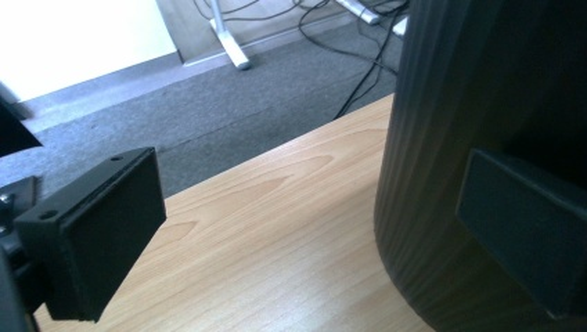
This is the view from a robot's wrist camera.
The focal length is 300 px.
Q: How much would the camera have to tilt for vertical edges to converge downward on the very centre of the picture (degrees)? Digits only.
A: 37
